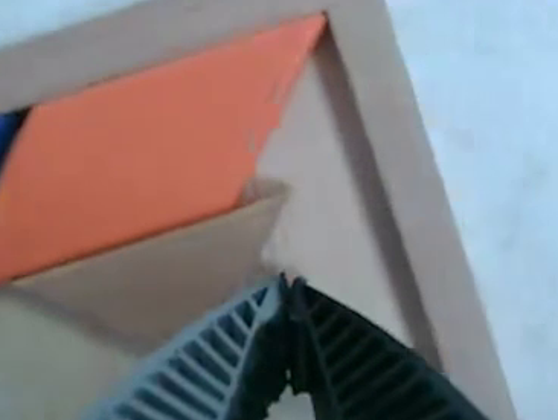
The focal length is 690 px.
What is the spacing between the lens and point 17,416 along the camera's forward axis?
149mm

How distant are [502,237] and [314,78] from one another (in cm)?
4.7

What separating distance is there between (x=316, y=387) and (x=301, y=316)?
12 mm

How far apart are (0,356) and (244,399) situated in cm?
6.6

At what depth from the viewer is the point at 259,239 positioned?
0.13m

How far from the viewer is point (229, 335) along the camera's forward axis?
0.374 feet

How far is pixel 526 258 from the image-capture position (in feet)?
0.43

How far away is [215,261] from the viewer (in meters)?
0.13

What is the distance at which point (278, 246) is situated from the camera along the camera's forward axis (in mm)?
135

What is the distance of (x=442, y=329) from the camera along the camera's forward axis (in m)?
0.14

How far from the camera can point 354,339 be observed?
0.367 feet

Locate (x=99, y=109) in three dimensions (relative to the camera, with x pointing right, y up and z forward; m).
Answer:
(-0.032, 0.018, 0.127)

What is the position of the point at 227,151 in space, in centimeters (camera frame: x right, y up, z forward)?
(-0.9, 1.1, 12.7)

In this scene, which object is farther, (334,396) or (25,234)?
(25,234)

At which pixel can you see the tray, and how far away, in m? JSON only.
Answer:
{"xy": [397, 116], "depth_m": 0.125}

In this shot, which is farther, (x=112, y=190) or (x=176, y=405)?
(x=112, y=190)

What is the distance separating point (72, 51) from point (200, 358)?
0.06 metres
